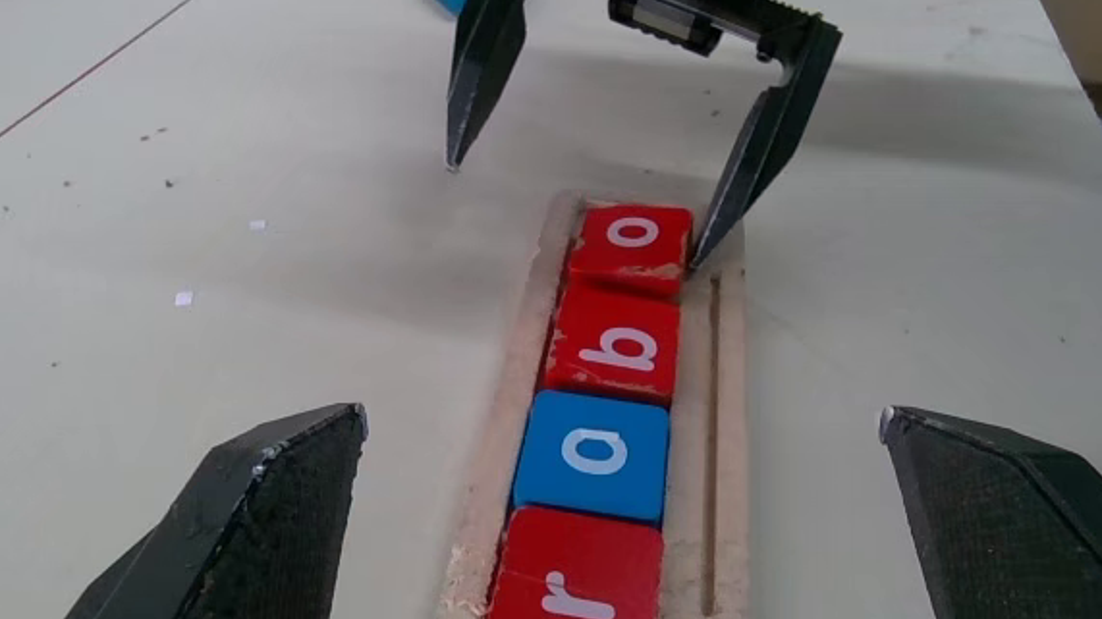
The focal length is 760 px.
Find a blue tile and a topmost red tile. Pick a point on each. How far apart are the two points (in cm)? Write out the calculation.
Blue tile: at (591, 450), depth ≈ 16.6 cm
Topmost red tile: at (630, 247), depth ≈ 20.9 cm
Offset across the image ≈ 5.3 cm
Depth offset = 20.9 − 16.6 = 4.3 cm
Total distance = √(offset across the image² + depth offset²) = √(5.3² + 4.3²) = 6.8 cm
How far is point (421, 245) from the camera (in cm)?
22.9
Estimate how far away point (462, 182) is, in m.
0.251
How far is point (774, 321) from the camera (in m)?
0.212
